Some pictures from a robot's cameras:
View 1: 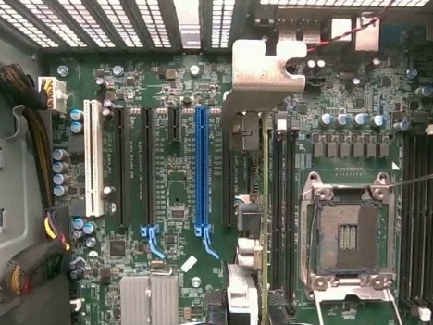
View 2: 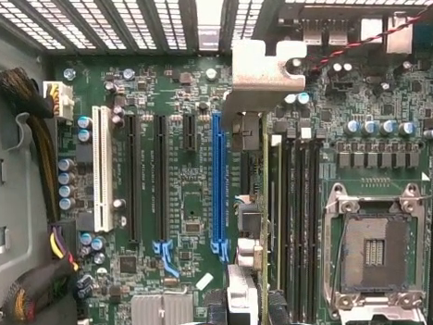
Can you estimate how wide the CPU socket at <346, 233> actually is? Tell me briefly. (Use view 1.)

Just about 7.7 cm.

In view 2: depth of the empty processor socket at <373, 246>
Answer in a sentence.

The depth is 27.0 cm.

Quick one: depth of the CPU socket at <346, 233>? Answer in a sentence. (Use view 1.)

Its depth is about 28.9 cm.

